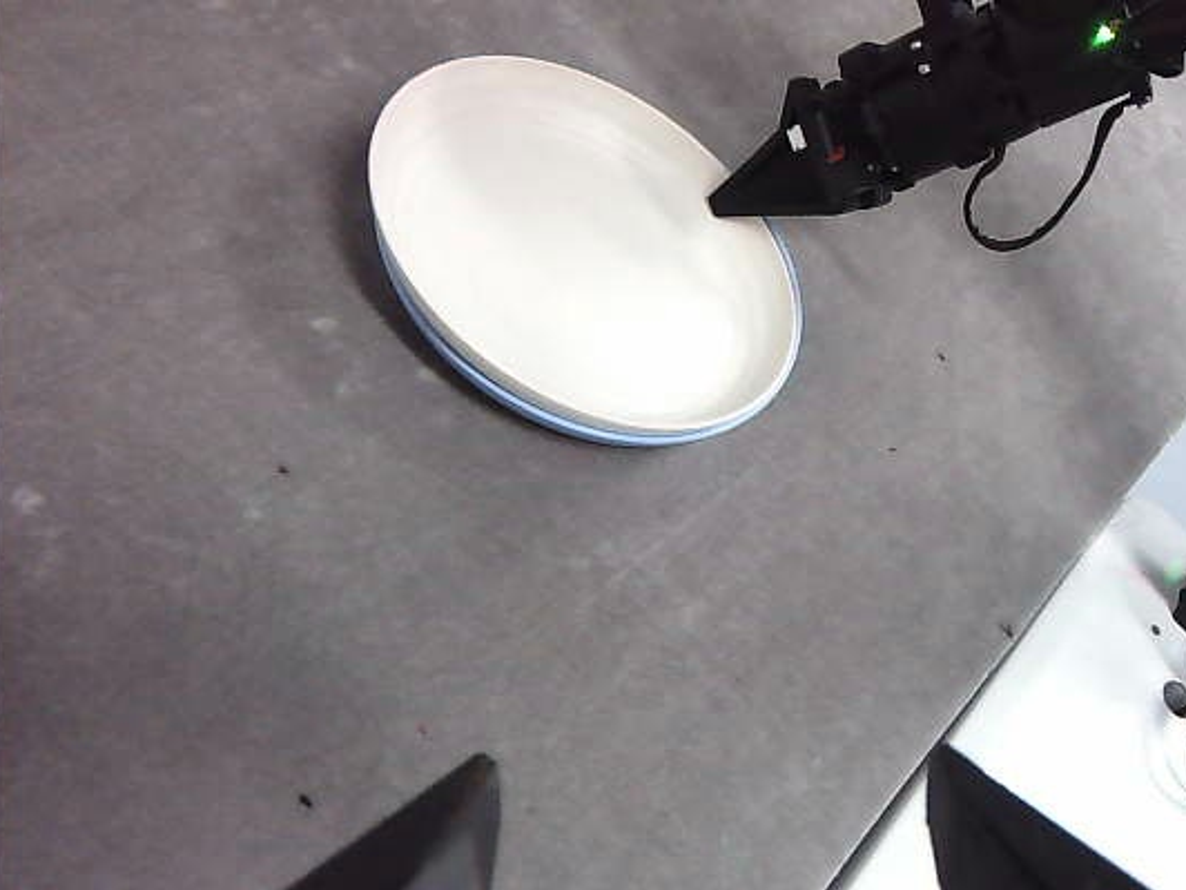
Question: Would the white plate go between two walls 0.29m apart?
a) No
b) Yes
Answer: b) Yes

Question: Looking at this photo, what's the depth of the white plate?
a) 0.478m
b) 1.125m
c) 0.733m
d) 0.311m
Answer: a) 0.478m

